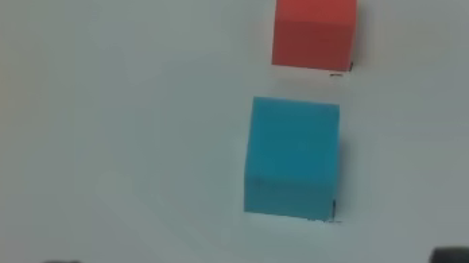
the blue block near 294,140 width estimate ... 4cm
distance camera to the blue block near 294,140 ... 37cm
